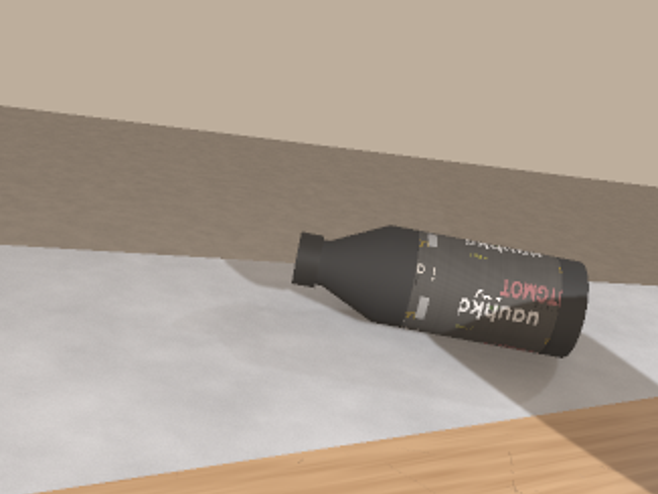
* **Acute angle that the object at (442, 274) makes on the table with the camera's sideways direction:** 2 deg
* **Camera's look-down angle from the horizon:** 17 deg
